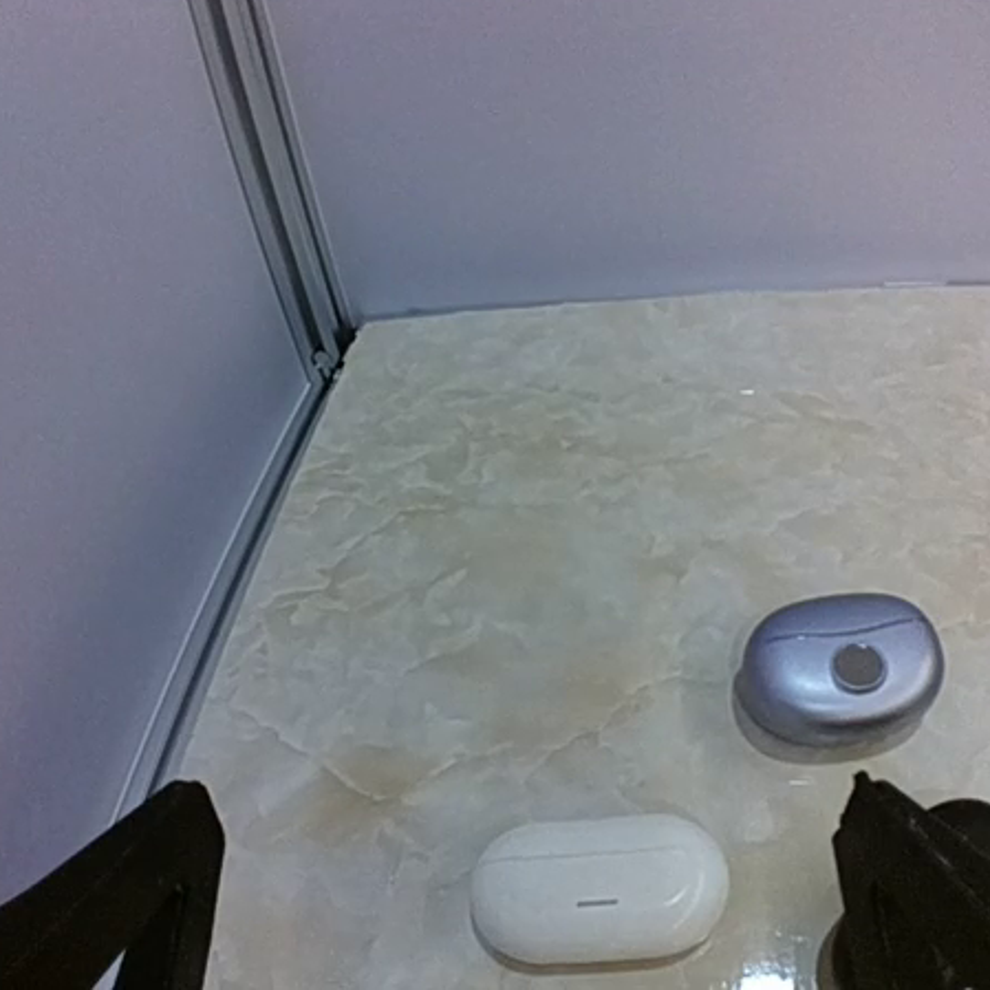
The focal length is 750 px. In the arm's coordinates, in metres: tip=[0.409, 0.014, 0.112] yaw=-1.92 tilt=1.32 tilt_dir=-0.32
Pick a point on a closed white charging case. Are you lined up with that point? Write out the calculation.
Closed white charging case: pixel (598, 891)
Spot straight below the gripper: (584, 972)
Error right in the picture ≈ 0.005 m
Error up in the picture ≈ 0.019 m
Picture right, in the arm's axes = (cos(yaw), sin(yaw)) = (cos(-1.92), sin(-1.92)) = (-0.342, -0.940)
Picture up, in the arm's axes = (-sin(yaw), cos(yaw)) = (0.940, -0.342)
Move = error right × picture right + error up × picture up = 0.005 × (-0.342, -0.940) + 0.019 × (0.940, -0.342) = (0.016, -0.011) m
Target = tip + move = (0.409, 0.014) + (0.016, -0.011) = (0.425, 0.003) m
Distance to move = √(0.016² + (-0.011)²) = 0.019 m
Lined up (within 0.02 m)? 0.019 < 0.02, so yes
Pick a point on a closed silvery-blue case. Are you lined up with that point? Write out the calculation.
Closed silvery-blue case: pixel (843, 671)
Spot straight below the gripper: (584, 972)
Error right in the picture ≈ 0.079 m
Error up in the picture ≈ 0.072 m
Picture right, in the arm's axes = (cos(yaw), sin(yaw)) = (cos(-1.92), sin(-1.92)) = (-0.342, -0.940)
Picture up, in the arm's axes = (-sin(yaw), cos(yaw)) = (0.940, -0.342)
Move = error right × picture right + error up × picture up = 0.079 × (-0.342, -0.940) + 0.072 × (0.940, -0.342) = (0.041, -0.099) m
Target = tip + move = (0.409, 0.014) + (0.041, -0.099) = (0.450, -0.085) m
Distance to move = √(0.041² + (-0.099)²) = 0.107 m
Lined up (within 0.02 m)? 0.107 ≥ 0.02, so no
